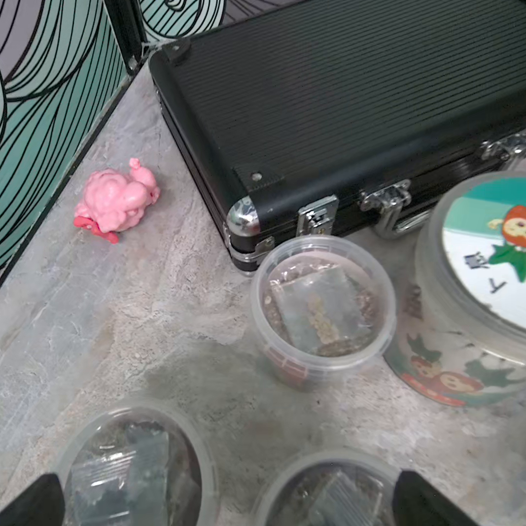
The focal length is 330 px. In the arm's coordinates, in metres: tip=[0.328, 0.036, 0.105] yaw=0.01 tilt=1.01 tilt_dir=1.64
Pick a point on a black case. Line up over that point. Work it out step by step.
Black case: pixel (342, 103)
Where the gripper would land: (245, 493)
Error right in the picture: about 0.077 m
Error up in the picture: about 0.212 m
Picture right, in the arm's axes = (cos(yaw), sin(yaw)) = (cos(0.01), sin(0.01)) = (1.000, 0.010)
Picture up, in the arm's axes = (-sin(yaw), cos(yaw)) = (-0.010, 1.000)
Move = error right * picture right + error up * picture up = 0.077 * (1.000, 0.010) + 0.212 * (-0.010, 1.000) = (0.075, 0.213) m
Target = tip + move = (0.328, 0.036) + (0.075, 0.213) = (0.403, 0.249) m
Distance to move = sqrt(0.075^2 + 0.213^2) = 0.226 m
Lined up already (within 0.02 m)? 0.226 >= 0.02, so no
